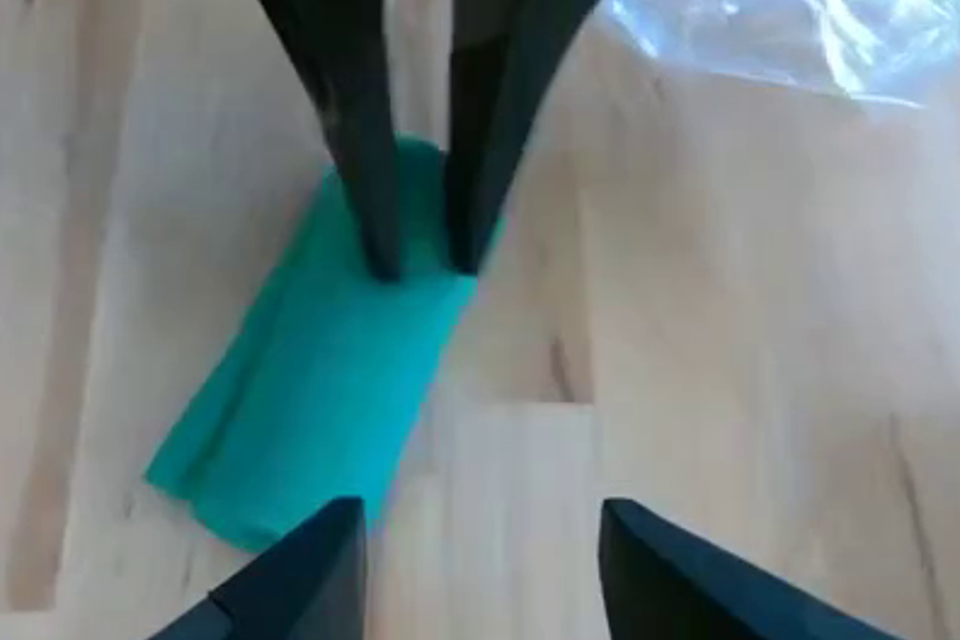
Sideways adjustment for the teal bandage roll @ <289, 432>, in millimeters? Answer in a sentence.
The TCP must translate sideways to align with the teal bandage roll @ <289, 432>, by 38 millimeters left.
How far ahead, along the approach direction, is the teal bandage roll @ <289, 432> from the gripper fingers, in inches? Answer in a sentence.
Only counting the approach direction, the teal bandage roll @ <289, 432> is forward of the fingertip plane by 2.5 inches.
